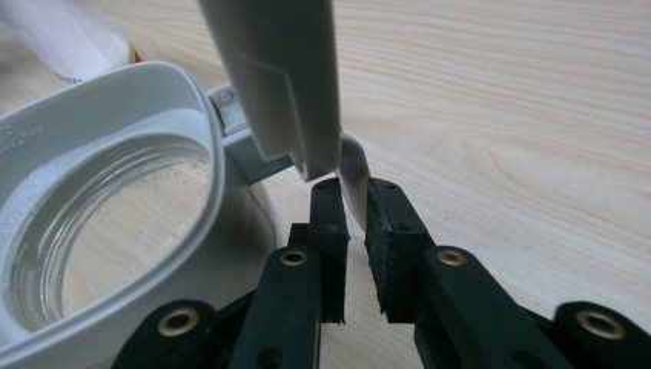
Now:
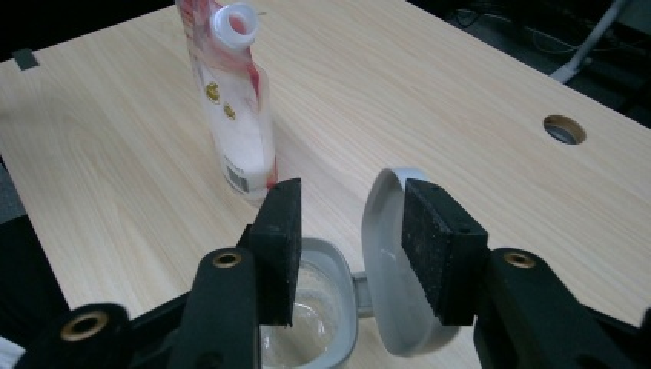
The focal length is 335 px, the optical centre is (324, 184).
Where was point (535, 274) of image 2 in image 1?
on the gripper
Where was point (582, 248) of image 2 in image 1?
[630, 38]
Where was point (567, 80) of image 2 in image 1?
out of view
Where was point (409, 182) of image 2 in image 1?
on the gripper
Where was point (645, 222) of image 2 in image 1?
out of view
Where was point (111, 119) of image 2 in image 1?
out of view
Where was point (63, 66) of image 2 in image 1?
out of view
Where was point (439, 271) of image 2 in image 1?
on the gripper
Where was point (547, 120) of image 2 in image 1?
out of view
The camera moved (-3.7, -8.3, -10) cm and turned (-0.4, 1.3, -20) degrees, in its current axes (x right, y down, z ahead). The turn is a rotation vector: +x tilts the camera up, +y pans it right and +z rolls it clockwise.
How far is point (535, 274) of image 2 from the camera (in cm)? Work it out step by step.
Match in image 1: it moves with the camera, so can't triangulate
Depth by eye ≈ 6.4 cm
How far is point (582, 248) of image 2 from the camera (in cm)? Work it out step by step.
Match in image 1: (630, 38)
Lens distortion: small
With the camera's turn undone = (630, 38) rotated by (0.4, -1.3, 20) degrees = (648, 149)
Parallax in y = 149 - 248 = -99 px
Pixels from centre = 149 - 184 = -35 px
Depth = (focal length * move down - pixels from centre * move ahead) / parallax = (335 * (-8.3) - (-35) * (-10)) / (-99) = (-2780.5 - 350) / (-99) = -3130.5 / (-99) = 31.6 cm
